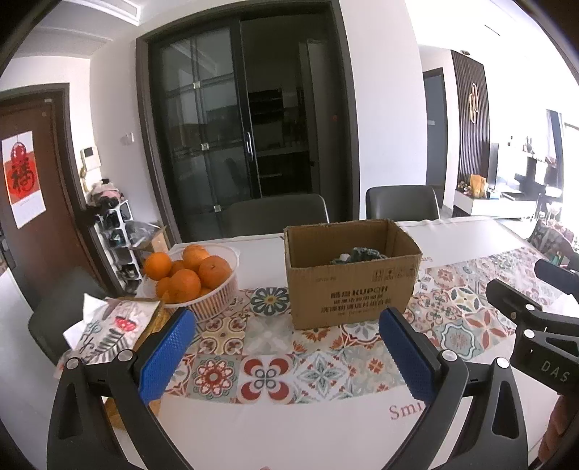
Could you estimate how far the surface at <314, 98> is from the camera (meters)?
1.419 m.

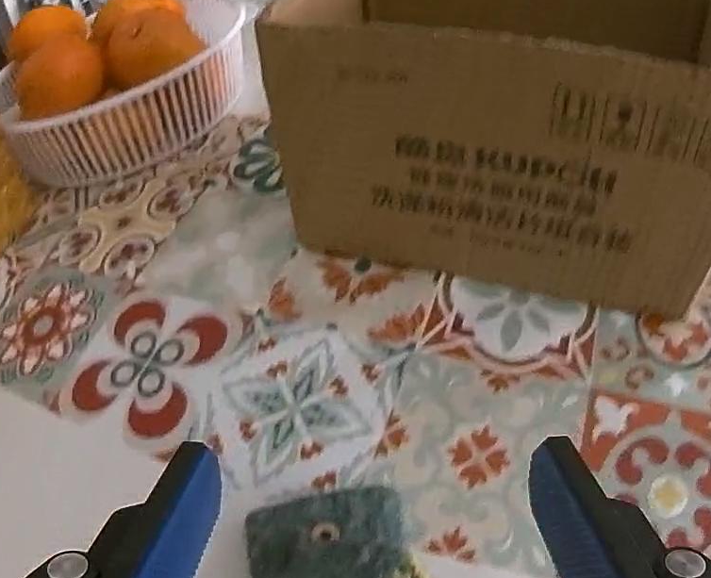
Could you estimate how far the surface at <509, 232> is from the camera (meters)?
0.284 m.

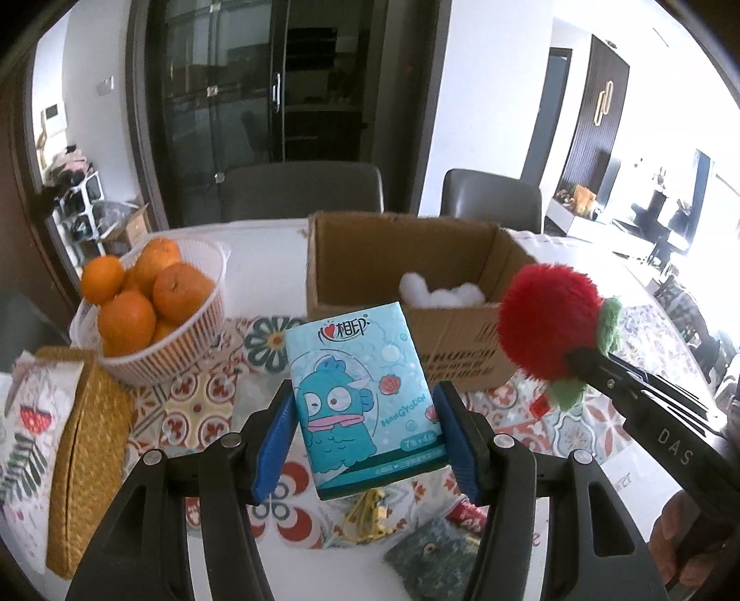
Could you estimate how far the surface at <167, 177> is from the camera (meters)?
1.179 m.

